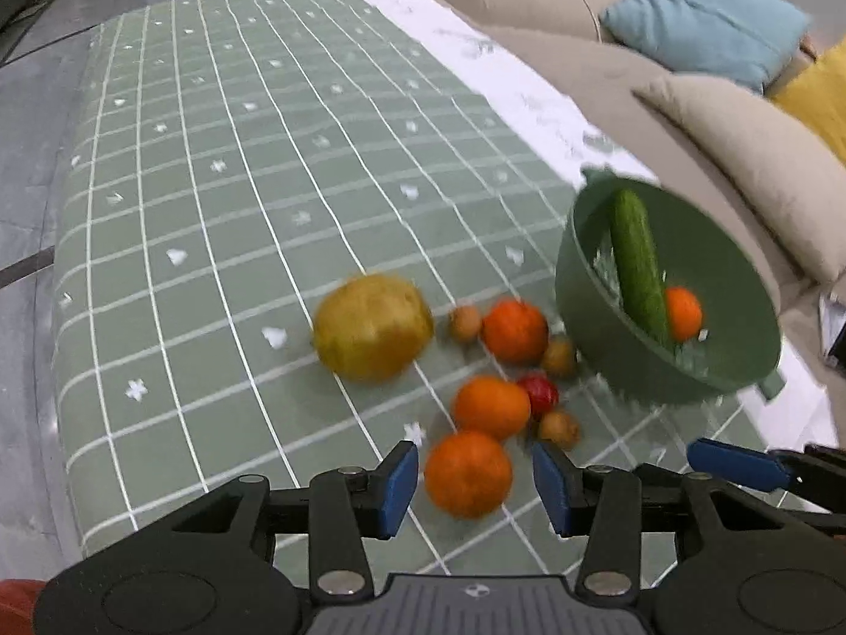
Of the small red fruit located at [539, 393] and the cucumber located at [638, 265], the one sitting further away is the cucumber.
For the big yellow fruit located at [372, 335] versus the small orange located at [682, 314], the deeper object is the small orange.
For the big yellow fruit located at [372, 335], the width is 6.6cm.
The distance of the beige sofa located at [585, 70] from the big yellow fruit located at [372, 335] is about 68.4cm.
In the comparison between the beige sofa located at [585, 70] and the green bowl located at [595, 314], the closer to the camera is the green bowl.
